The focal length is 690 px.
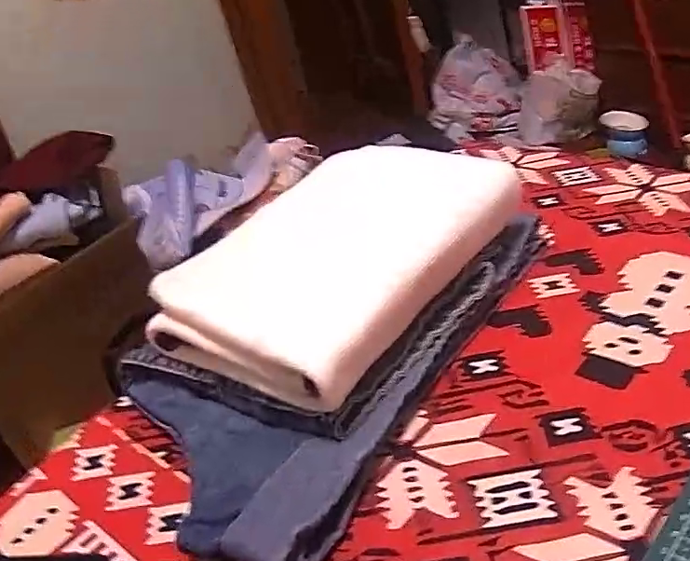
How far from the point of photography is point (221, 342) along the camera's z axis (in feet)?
1.20

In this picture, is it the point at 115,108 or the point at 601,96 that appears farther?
the point at 601,96

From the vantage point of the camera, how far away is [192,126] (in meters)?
1.70

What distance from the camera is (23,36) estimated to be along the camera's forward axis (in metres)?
1.34

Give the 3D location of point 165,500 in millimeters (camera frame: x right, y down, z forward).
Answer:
(-101, 117, 358)

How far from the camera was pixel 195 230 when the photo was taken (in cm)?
139.4

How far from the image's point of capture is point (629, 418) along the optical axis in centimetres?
32.3

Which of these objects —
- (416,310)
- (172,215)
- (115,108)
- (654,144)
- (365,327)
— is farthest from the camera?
(654,144)

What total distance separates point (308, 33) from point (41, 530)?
104.95 inches

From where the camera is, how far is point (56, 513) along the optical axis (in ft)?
1.22

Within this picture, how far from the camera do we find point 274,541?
281 mm

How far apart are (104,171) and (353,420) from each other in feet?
3.35

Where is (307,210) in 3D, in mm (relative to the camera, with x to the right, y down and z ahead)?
(-24, -45, 435)

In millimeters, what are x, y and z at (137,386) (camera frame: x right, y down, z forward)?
(-136, 65, 433)

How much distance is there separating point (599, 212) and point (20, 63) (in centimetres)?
131.3

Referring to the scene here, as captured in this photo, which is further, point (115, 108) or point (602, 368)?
point (115, 108)

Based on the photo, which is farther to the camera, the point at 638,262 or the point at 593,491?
the point at 638,262

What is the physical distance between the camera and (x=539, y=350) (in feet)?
1.27

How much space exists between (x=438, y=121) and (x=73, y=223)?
1316mm

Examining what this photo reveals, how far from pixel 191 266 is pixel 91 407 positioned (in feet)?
3.10

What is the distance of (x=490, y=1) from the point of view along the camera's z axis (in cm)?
229.3

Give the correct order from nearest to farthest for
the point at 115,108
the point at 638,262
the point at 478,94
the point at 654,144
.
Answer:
the point at 638,262 → the point at 115,108 → the point at 654,144 → the point at 478,94

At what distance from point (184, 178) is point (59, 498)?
1103 mm
